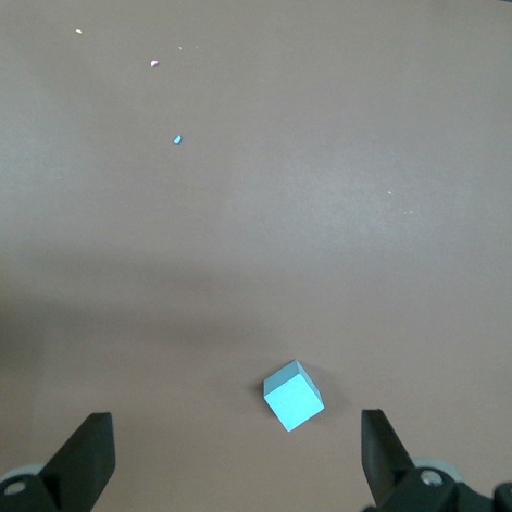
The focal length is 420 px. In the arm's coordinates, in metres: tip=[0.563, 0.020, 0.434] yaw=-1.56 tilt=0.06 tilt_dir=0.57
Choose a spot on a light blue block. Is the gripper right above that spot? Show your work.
Light blue block: at (291, 394)
Where the gripper would land: (265, 283)
Error right in the image ≈ 0.034 m
Error up in the image ≈ -0.138 m
Image right, in the arm's axes = (cos(yaw), sin(yaw)) = (cos(-1.56), sin(-1.56)) = (0.011, -1.000)
Image up, in the arm's axes = (-sin(yaw), cos(yaw)) = (1.000, 0.011)
Move = error right · image right + error up · image up = 0.034 · (0.011, -1.000) + (-0.138) · (1.000, 0.011) = (-0.138, -0.036) m
New position = tip + move = (0.563, 0.020) + (-0.138, -0.036) = (0.425, -0.016) m
Length of the move = √((-0.138)² + (-0.036)²) = 0.143 m
Lined up (within 0.02 m)? 0.143 ≥ 0.02, so no
